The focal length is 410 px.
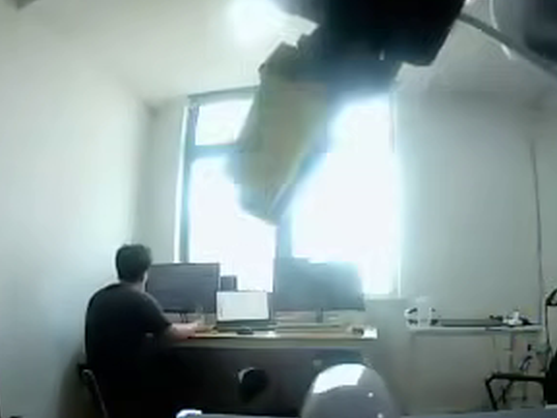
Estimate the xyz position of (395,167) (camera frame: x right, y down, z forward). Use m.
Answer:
(0.814, -0.317, 2.824)

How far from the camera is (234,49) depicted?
263.1cm

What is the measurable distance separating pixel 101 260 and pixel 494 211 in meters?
2.73

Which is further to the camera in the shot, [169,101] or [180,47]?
[169,101]

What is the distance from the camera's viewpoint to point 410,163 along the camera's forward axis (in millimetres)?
2809

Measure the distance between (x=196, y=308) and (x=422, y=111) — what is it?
2130mm

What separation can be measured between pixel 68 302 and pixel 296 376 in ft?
4.70

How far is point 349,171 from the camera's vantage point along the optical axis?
2.88 m

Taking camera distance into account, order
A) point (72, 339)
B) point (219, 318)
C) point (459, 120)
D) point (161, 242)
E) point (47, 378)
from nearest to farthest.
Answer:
point (47, 378), point (72, 339), point (219, 318), point (459, 120), point (161, 242)

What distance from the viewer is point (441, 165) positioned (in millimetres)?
2761

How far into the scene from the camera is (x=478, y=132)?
108.39 inches

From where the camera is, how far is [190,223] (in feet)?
10.24

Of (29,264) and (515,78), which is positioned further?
(515,78)

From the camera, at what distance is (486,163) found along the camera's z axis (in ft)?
8.85

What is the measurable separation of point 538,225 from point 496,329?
1.10 m

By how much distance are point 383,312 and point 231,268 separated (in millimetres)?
1169

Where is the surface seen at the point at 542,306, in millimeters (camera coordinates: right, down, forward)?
(1872, 612, 2403)

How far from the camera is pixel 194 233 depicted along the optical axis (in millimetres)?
3099

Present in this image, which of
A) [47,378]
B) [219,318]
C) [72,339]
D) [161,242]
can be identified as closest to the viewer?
[47,378]

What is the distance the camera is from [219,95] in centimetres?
324.5

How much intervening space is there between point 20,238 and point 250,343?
1.38 meters

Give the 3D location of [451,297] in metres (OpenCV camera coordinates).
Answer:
(1.188, 0.576, 2.575)

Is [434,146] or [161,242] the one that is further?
[161,242]
